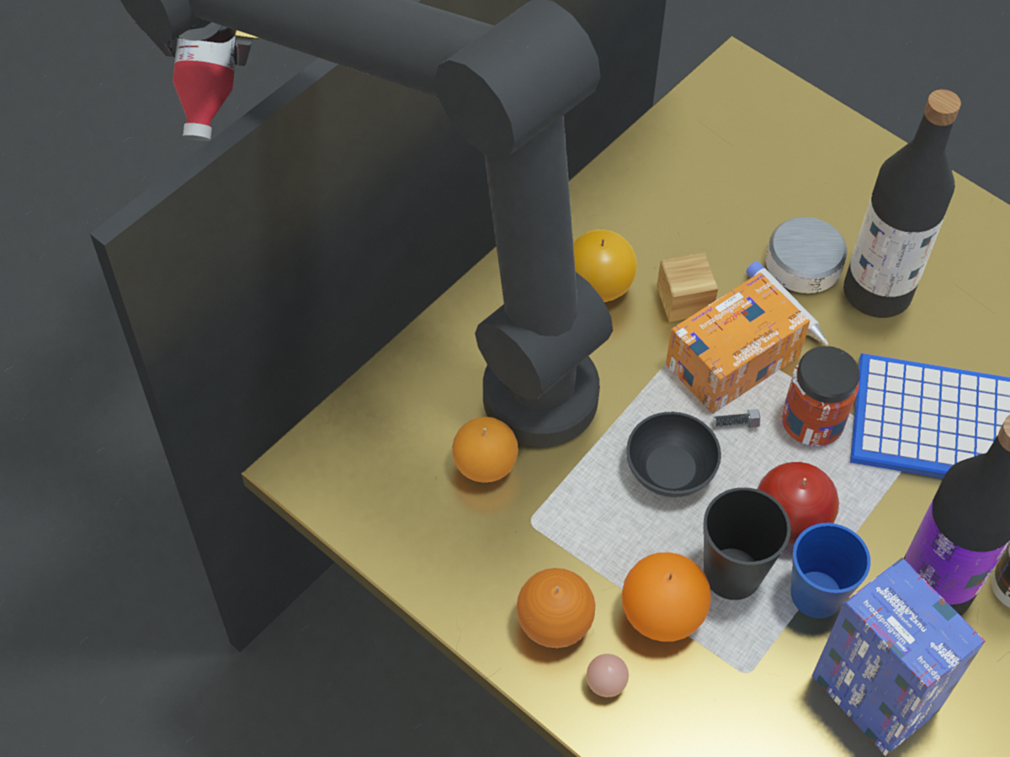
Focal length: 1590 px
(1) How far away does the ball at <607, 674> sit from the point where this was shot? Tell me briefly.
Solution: About 1.46 meters.
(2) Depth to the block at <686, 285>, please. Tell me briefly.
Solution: I'd say 1.68 meters.
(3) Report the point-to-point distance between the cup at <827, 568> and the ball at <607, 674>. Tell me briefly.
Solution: Straight line: 0.25 meters.
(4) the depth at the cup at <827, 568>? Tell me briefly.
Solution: The camera is 1.55 meters from the cup at <827, 568>.
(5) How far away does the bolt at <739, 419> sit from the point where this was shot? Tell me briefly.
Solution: It's 1.64 meters away.
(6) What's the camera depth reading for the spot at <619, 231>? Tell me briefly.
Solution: I'd say 1.79 meters.
